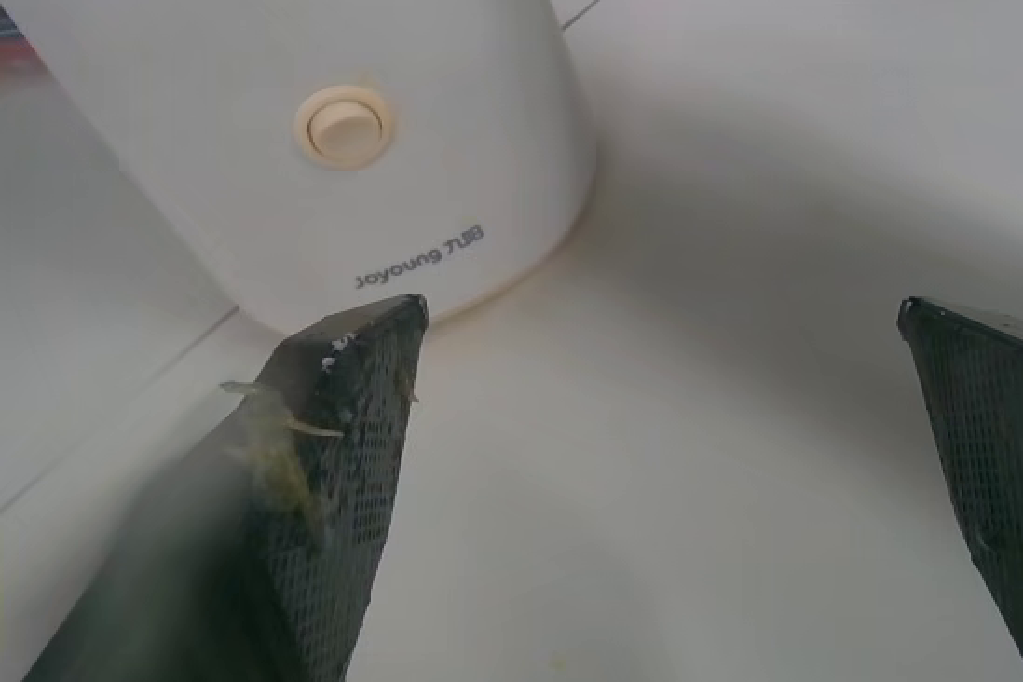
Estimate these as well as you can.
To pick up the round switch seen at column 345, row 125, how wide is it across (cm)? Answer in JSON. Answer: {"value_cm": 2.2}
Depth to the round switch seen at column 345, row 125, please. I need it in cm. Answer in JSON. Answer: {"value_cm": 17.6}
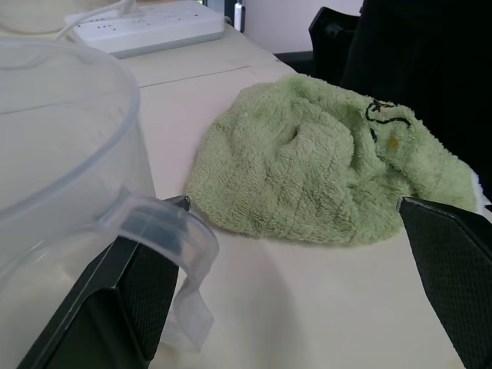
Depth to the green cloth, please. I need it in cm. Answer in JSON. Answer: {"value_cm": 17.6}
